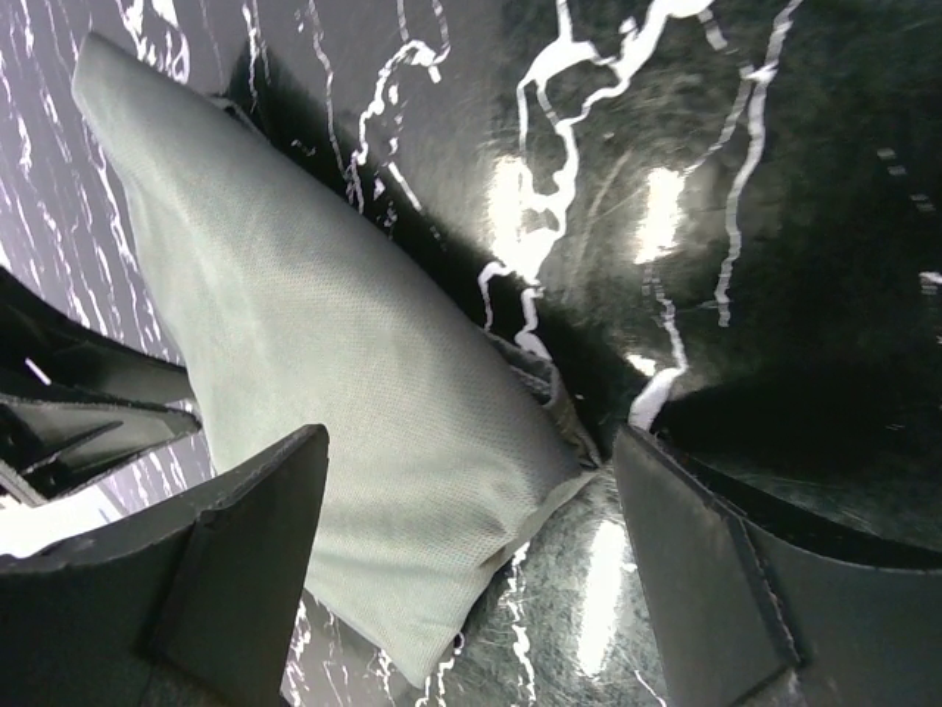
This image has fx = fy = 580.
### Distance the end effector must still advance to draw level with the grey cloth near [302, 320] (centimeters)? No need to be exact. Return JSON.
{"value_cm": 5}

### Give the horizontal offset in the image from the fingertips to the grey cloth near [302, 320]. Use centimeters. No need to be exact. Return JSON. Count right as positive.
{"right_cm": -5}

